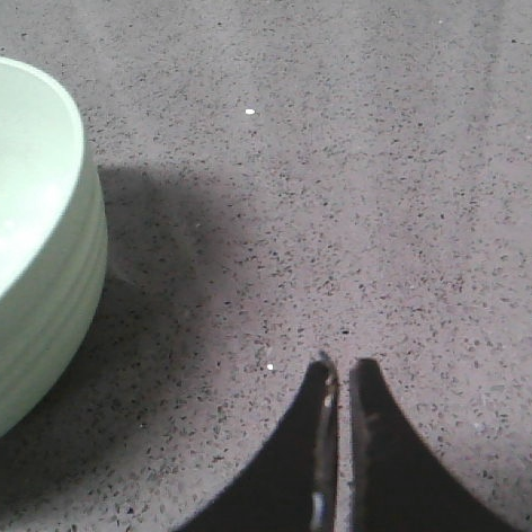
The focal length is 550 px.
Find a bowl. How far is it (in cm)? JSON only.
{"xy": [40, 239], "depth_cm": 16.8}
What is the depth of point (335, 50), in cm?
40.8
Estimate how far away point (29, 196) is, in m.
0.28
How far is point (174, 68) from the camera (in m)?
0.41
